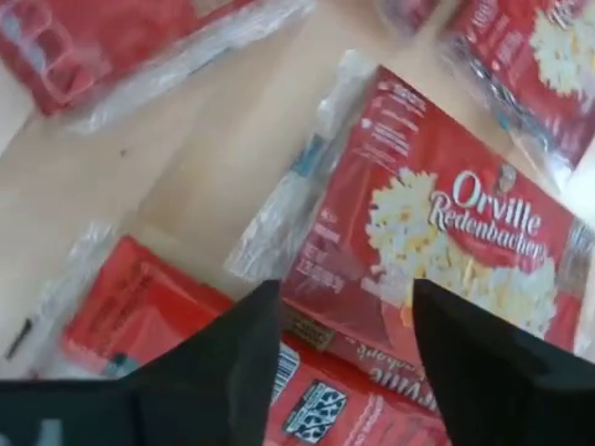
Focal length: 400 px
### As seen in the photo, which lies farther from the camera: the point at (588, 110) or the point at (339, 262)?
The point at (588, 110)

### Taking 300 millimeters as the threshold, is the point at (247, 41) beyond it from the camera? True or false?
False

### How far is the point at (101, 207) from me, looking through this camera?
Approx. 142 millimeters

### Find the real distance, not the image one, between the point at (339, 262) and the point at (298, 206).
Approx. 32 millimeters

